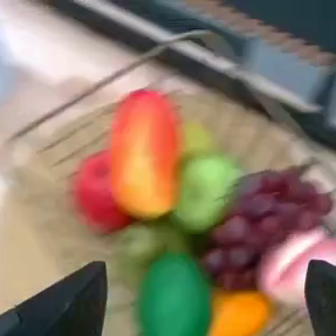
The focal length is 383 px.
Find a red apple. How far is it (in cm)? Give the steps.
Location: (95, 194)
Endpoints: (85, 158), (109, 231)
Size in pixels = √((109 − 85)² + (231 − 158)²) = 77 px
Actual size ≈ 7.5 cm
Distance = focal length × actual size ÷ size in pixels = 383 × 7.5 ÷ 77 = 37.3 cm
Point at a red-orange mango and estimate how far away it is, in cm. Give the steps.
Location: (143, 134)
Endpoints: (135, 217), (151, 90)
Size in pixels = √((151 − 135)² + (217 − 90)²) = 128 px
Actual size ≈ 11.5 cm
Distance = focal length × actual size ÷ size in pixels = 383 × 11.5 ÷ 128 = 34.4 cm
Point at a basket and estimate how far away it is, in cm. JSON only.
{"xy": [33, 138], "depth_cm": 45.8}
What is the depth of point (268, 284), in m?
0.300
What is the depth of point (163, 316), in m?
0.291
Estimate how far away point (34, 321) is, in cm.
7.0
